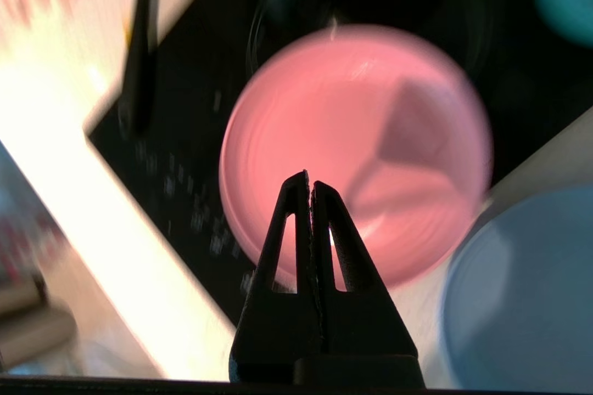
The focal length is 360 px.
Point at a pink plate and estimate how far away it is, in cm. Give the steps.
Pixel: (353, 136)
Endpoints: (226, 129), (490, 175)
Apparent size = √((490 − 226)² + (175 − 129)²) = 268 px
Actual size ≈ 20.2 cm
Distance from the camera = focal length × actual size ÷ apparent size = 360 × 20.2 ÷ 268 = 27.1 cm
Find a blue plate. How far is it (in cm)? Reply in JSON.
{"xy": [541, 291], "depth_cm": 25.6}
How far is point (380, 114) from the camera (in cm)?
27.9
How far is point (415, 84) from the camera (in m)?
0.265
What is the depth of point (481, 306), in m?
0.266
